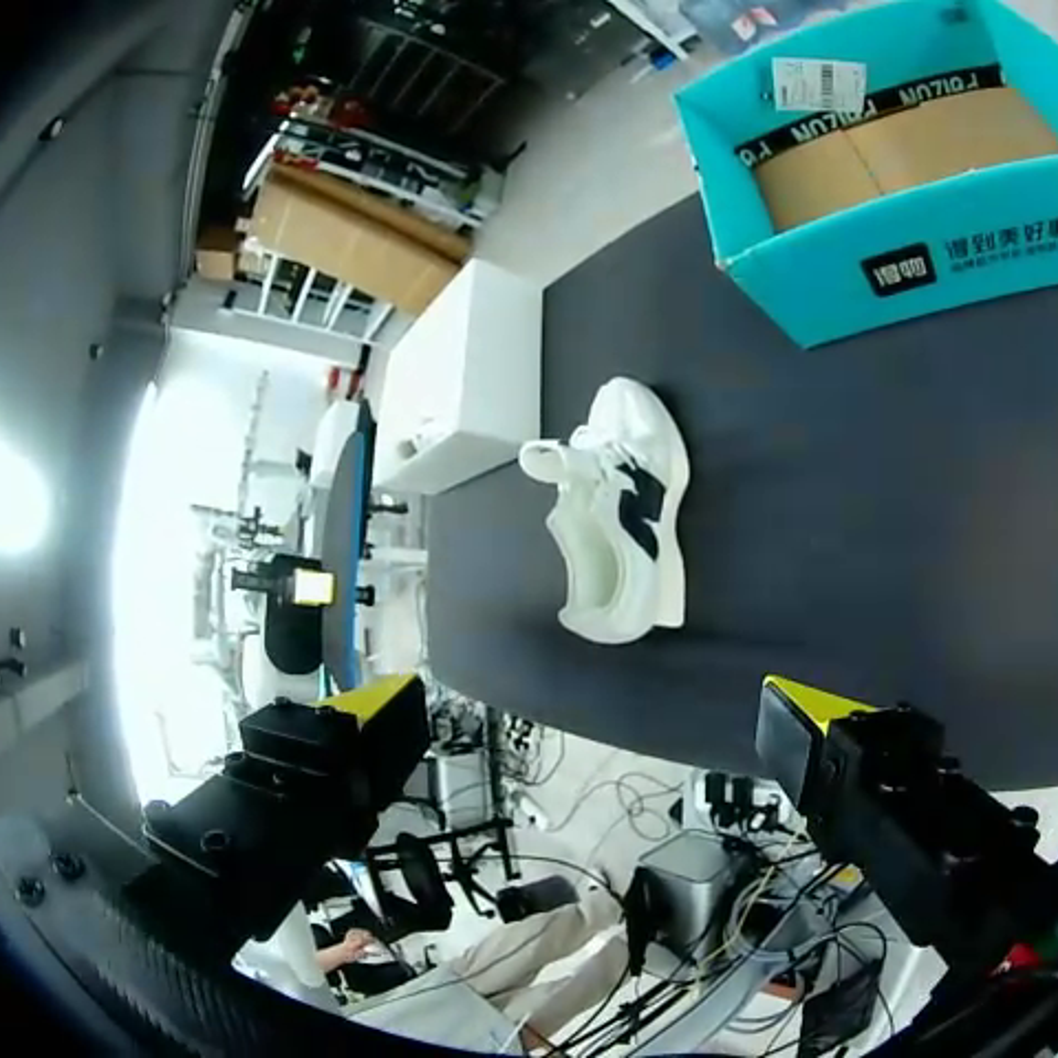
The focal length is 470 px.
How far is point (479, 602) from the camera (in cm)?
77.0
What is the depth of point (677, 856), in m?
0.961
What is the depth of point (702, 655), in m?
0.452
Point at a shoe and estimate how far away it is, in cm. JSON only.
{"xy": [613, 519], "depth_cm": 43.2}
